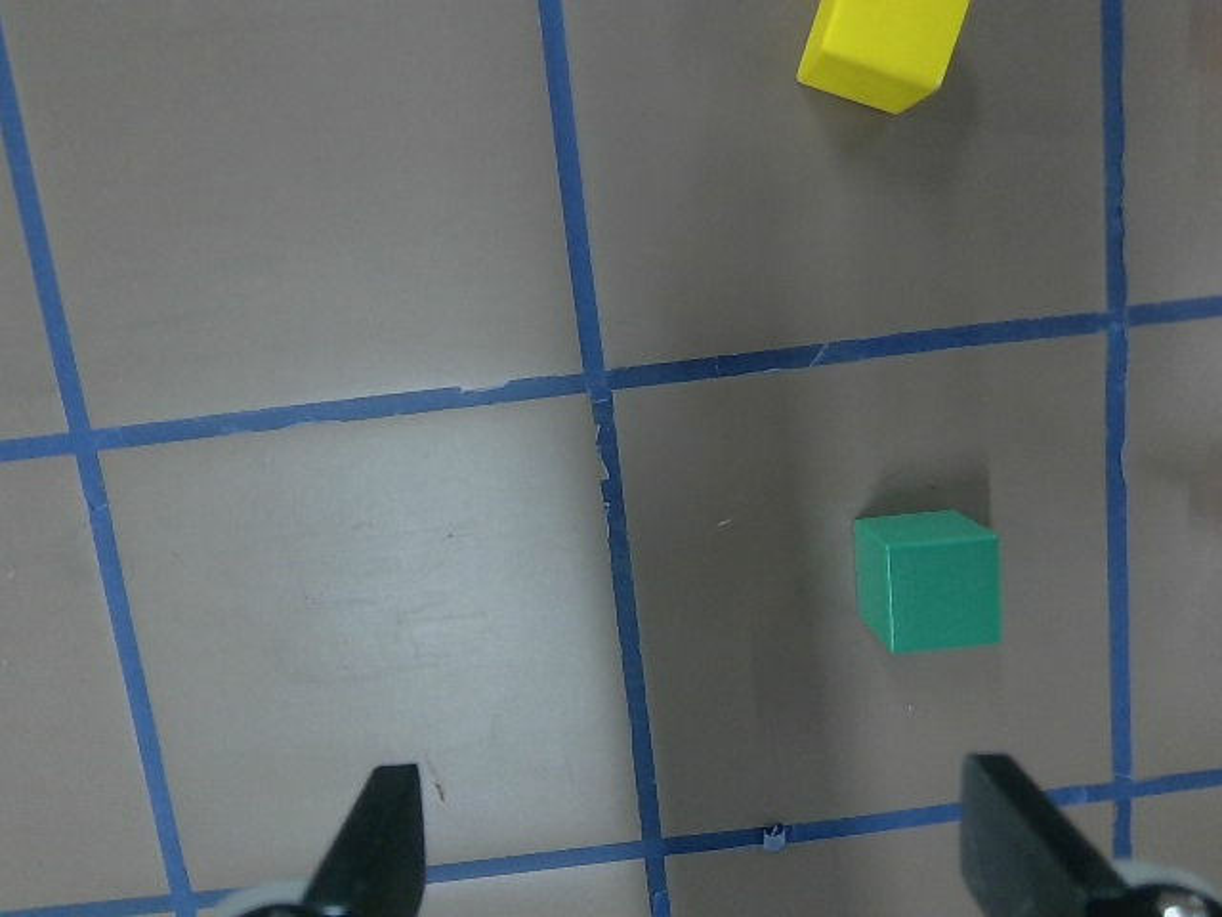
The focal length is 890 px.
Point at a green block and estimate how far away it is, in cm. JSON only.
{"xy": [927, 581], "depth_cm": 37.8}
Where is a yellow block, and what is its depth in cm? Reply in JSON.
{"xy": [879, 50], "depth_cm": 34.1}
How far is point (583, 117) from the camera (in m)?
0.391
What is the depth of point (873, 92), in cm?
37.1
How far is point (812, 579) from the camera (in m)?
0.430
